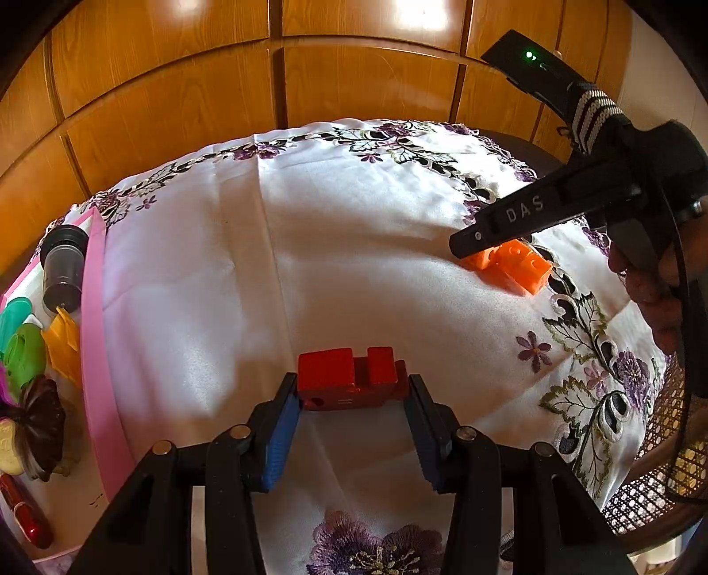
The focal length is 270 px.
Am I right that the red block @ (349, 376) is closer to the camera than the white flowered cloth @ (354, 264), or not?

yes

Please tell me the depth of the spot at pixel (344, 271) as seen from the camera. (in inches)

around 6.7 in

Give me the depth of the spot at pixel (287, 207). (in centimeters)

around 21.0 cm

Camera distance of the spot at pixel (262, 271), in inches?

around 6.5 in

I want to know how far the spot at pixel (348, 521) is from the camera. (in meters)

around 0.084 m

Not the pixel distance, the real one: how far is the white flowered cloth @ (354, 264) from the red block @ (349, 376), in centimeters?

around 9.5 cm

